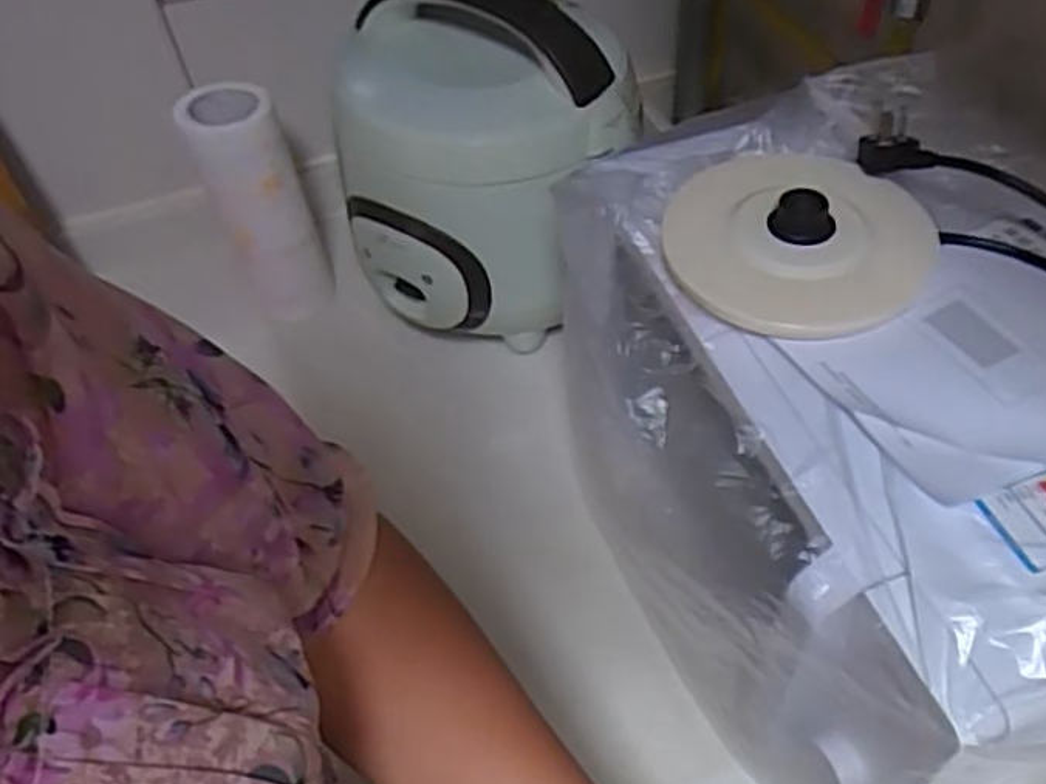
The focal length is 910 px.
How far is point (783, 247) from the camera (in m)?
0.50
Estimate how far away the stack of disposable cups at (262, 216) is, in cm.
77.1
